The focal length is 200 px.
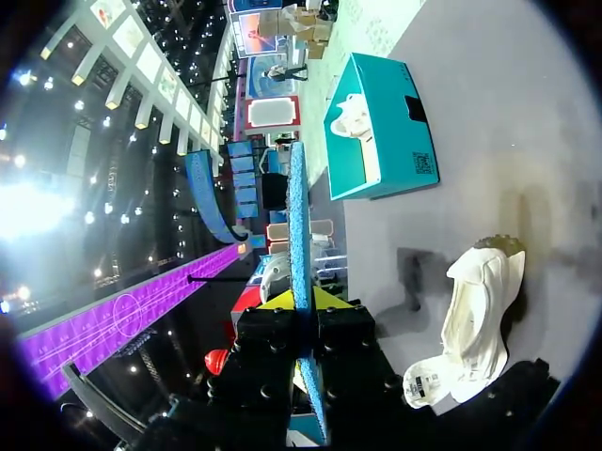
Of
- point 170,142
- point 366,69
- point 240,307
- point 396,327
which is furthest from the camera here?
point 170,142

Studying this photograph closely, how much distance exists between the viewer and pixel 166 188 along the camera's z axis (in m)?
6.174

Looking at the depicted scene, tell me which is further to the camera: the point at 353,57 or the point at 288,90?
the point at 288,90

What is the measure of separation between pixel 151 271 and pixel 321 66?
26.490 feet

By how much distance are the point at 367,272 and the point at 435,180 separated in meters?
0.523

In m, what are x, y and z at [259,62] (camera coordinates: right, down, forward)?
(-1.906, -6.363, 6.277)

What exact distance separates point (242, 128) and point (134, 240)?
6097mm

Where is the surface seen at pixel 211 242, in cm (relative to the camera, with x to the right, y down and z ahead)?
(-439.1, 124.5, 852.8)

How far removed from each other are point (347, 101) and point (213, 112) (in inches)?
359.94

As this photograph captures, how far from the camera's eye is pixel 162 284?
555.3 centimetres

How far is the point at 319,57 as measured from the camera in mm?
3572

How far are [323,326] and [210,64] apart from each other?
1038.1cm

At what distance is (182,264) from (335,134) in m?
8.468

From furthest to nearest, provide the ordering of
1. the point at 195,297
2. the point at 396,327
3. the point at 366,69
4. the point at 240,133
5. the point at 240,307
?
the point at 240,133, the point at 195,297, the point at 240,307, the point at 396,327, the point at 366,69

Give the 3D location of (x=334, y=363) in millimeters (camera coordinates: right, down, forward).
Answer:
(11, 57, 61)

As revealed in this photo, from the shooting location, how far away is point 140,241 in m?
4.863

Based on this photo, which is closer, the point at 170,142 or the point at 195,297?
the point at 170,142

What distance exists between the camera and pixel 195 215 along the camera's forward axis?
7.800 metres

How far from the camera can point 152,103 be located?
14.390ft

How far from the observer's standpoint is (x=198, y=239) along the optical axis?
26.039ft

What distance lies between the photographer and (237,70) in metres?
7.061

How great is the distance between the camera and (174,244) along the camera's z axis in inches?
259.46
